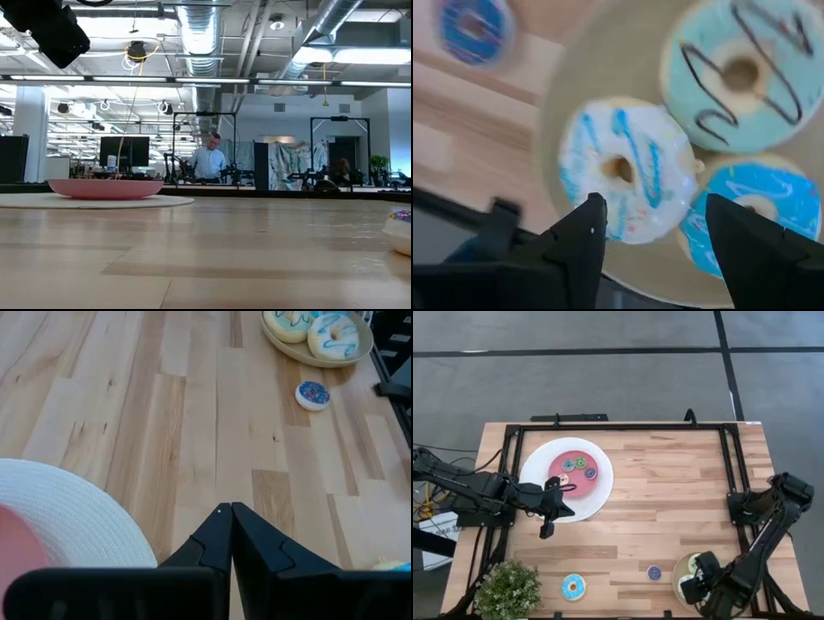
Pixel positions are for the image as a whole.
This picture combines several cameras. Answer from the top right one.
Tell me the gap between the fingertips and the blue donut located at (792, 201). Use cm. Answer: Distance is 8.3 cm.
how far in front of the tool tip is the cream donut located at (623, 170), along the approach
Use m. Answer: 0.045 m.
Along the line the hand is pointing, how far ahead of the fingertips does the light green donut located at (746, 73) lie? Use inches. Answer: Roughly 2.0 in.
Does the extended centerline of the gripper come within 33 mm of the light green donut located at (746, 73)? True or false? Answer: false
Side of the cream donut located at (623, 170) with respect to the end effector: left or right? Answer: Left, as far as I can tell.
